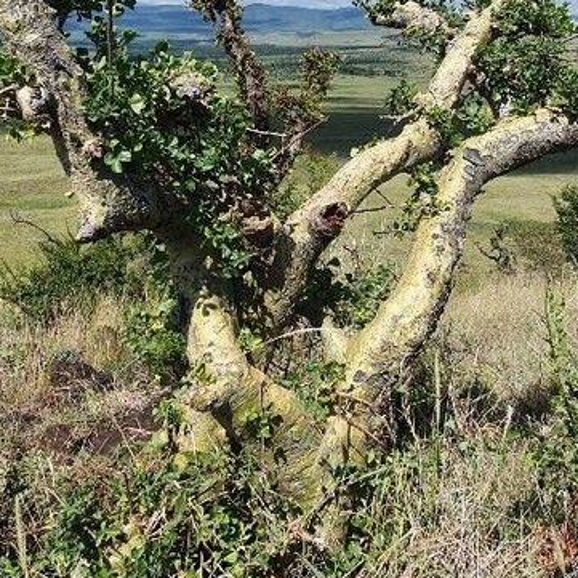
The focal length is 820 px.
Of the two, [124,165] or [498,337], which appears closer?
[124,165]

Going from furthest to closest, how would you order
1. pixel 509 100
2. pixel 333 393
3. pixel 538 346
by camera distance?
1. pixel 538 346
2. pixel 509 100
3. pixel 333 393

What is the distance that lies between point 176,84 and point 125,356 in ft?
23.3

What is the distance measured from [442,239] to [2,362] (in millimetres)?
6454

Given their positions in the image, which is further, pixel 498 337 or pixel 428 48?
pixel 498 337

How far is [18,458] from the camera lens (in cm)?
811

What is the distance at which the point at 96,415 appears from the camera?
920 cm

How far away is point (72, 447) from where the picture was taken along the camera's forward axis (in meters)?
8.42

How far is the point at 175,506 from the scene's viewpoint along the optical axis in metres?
5.80

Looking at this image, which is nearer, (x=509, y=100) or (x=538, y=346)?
(x=509, y=100)

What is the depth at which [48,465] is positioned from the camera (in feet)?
22.7

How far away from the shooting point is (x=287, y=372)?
7.62 m

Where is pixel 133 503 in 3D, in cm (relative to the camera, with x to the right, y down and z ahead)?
(-118, 162, 636)

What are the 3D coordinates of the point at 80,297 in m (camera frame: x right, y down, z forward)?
(-3.65, 0.14, 14.36)

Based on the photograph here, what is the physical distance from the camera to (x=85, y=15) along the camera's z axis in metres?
5.95

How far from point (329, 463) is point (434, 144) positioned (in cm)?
305

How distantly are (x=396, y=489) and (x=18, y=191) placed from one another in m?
30.4

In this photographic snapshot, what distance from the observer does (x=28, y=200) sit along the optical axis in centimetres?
3116

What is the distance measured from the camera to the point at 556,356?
571cm

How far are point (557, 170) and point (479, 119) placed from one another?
46.9m

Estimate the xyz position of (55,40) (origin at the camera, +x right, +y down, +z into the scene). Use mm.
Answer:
(-1535, -1627, 5237)

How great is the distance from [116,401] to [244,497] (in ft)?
11.6

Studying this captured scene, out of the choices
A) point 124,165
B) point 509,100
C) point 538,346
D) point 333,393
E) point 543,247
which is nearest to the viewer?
point 124,165
